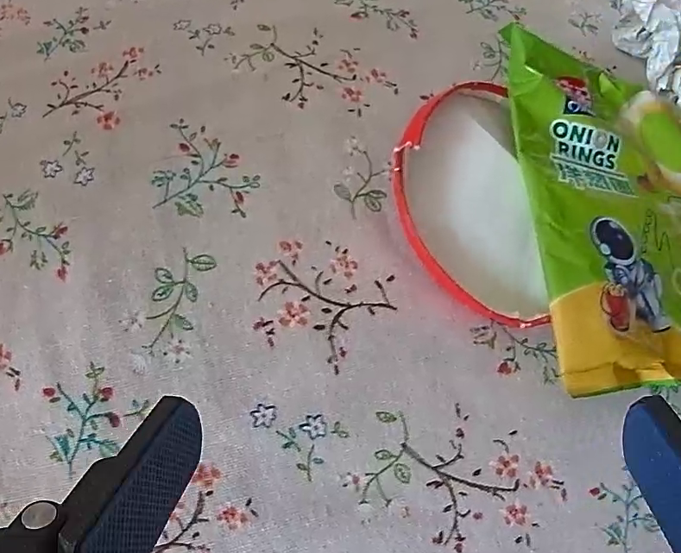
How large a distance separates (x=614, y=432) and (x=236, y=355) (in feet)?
0.551

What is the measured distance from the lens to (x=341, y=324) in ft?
0.703

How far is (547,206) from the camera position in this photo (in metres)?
0.216

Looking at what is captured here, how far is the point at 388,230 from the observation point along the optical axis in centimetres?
23.3

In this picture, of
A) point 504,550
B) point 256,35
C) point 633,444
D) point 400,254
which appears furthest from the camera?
point 256,35

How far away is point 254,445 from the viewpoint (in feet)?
0.625

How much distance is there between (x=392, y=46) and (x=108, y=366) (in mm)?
222

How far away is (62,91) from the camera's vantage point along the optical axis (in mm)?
238

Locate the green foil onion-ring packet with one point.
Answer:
(640, 223)

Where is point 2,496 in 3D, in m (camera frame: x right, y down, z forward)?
(-0.137, 0.086, 0.165)

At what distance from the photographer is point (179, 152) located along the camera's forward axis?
0.234 m

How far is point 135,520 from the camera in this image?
0.084 m

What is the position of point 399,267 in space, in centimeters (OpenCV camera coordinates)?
(2.5, -0.4, 22.7)

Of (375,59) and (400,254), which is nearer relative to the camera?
(400,254)

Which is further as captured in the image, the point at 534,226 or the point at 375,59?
the point at 375,59

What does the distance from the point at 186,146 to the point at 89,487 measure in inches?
7.27

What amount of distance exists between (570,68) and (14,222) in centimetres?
28.4

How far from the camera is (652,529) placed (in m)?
0.191
